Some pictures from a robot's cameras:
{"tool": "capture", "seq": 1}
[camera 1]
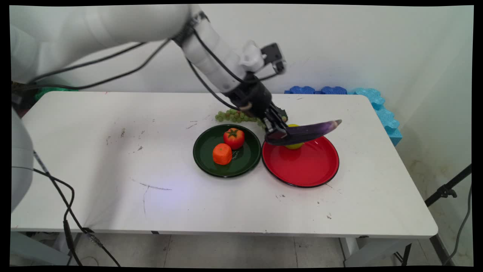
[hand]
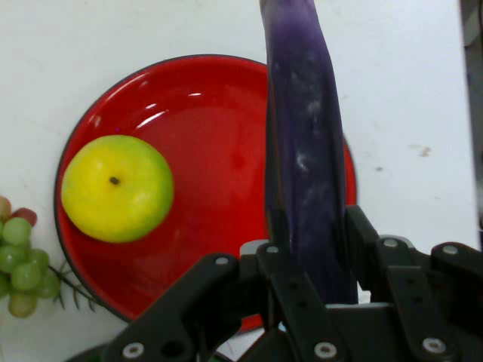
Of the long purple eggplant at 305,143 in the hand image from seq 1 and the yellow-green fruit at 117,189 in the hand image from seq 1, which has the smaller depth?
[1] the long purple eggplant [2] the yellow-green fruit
[1] the long purple eggplant
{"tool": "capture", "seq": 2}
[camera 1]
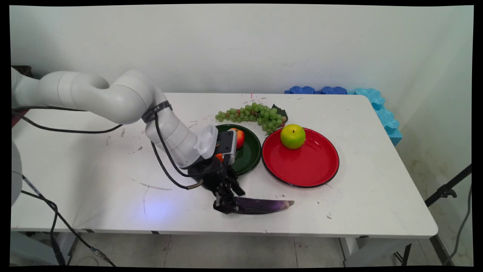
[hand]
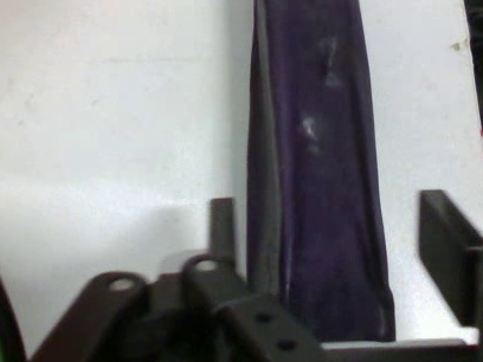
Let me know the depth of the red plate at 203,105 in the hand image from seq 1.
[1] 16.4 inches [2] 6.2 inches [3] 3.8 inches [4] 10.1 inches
[1] 16.4 inches
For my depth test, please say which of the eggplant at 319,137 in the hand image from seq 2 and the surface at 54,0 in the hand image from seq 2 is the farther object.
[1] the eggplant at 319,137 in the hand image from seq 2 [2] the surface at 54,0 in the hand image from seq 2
[2] the surface at 54,0 in the hand image from seq 2
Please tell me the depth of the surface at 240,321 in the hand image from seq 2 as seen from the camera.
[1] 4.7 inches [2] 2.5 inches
[1] 4.7 inches
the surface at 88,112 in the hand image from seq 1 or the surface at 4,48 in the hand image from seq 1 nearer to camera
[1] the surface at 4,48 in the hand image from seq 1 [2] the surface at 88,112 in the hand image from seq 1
[2] the surface at 88,112 in the hand image from seq 1
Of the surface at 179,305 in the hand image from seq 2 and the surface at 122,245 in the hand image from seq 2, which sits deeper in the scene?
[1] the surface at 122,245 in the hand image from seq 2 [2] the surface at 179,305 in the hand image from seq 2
[1] the surface at 122,245 in the hand image from seq 2
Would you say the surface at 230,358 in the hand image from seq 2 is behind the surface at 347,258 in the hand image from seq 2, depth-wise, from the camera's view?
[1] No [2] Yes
[1] No
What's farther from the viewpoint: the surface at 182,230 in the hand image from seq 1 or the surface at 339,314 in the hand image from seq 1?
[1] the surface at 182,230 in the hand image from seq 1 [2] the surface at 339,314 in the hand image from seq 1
[1] the surface at 182,230 in the hand image from seq 1
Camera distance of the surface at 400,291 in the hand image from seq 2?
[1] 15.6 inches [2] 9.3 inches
[2] 9.3 inches
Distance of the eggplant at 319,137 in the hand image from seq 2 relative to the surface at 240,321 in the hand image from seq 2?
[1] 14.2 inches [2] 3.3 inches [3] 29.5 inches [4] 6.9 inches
[2] 3.3 inches
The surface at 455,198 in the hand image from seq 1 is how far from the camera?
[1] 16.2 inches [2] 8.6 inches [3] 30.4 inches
[1] 16.2 inches
